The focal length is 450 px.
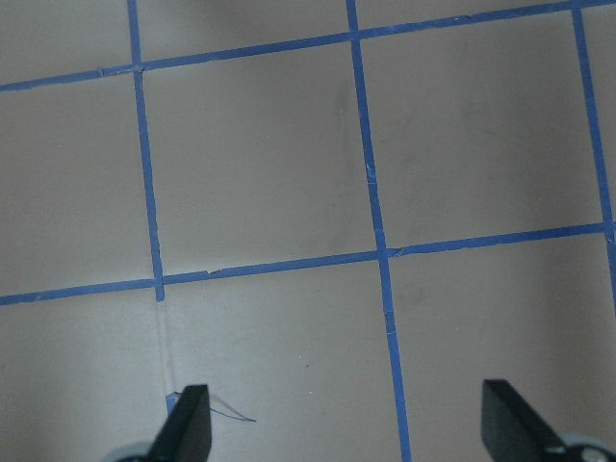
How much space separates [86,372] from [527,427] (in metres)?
0.50

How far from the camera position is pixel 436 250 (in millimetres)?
476

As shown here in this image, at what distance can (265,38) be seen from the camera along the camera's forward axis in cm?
49.0

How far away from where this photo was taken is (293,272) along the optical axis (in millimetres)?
484

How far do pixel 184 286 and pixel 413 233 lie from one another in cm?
25.5

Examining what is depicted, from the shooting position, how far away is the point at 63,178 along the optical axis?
1.637 ft

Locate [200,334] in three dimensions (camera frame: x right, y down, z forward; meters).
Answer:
(-0.119, 0.113, 0.488)

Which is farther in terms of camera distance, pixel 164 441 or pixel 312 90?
pixel 312 90

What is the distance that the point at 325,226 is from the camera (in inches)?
19.01

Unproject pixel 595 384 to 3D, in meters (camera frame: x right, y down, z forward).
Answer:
(0.298, 0.160, 0.465)

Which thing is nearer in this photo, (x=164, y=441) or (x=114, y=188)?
(x=164, y=441)

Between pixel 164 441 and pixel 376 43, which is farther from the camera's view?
pixel 376 43

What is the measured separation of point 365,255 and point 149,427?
0.30m

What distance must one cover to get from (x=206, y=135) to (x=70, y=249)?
0.649ft

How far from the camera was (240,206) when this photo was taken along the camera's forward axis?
48.8 centimetres

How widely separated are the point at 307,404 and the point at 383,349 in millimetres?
101

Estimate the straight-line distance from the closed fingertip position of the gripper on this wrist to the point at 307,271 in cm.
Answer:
32.3

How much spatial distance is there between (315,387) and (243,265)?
152 mm

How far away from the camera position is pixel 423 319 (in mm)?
476

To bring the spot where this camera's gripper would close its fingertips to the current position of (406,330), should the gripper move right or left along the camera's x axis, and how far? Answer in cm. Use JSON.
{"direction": "right", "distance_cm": 9.1}

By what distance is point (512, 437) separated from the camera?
0.404 ft

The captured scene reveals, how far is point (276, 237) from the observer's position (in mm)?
485

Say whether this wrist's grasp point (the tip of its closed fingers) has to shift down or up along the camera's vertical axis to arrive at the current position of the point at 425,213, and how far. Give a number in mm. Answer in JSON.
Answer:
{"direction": "up", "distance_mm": 77}

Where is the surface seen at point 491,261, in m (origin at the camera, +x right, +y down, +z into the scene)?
(0.191, 0.032, 0.473)

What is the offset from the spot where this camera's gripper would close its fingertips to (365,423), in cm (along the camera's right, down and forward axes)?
(4.7, 14.8, 31.7)
